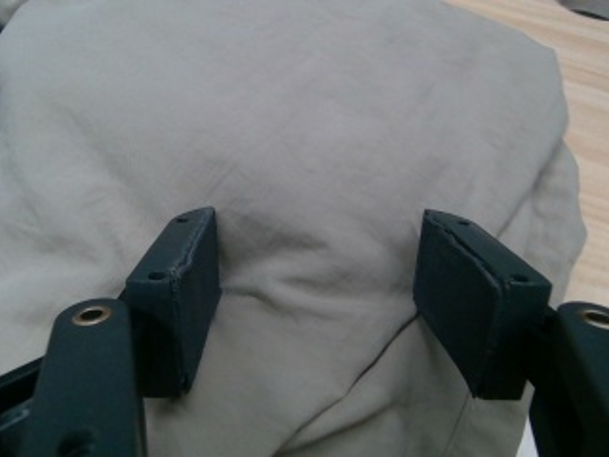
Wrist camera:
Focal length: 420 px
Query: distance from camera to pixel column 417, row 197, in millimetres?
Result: Estimated at 122 millimetres.
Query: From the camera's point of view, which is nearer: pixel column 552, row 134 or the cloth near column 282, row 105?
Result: The cloth near column 282, row 105, I think.
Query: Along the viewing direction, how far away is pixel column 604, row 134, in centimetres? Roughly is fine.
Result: That's 18 centimetres.
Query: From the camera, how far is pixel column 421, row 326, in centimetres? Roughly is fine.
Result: Its depth is about 10 centimetres.
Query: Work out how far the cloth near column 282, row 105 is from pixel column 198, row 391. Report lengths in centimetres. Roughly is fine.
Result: 9 centimetres
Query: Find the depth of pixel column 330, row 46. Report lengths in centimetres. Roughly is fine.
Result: Somewhere near 16 centimetres.
